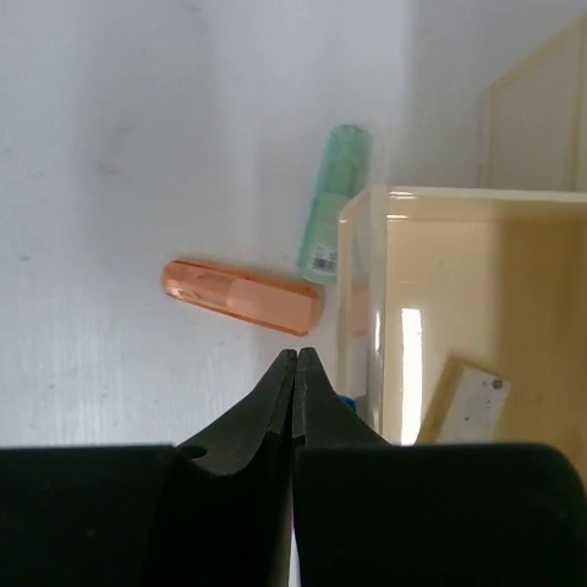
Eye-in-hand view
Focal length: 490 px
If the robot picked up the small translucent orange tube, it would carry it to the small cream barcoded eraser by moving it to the right in the frame.
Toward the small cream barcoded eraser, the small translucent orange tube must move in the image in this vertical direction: down.
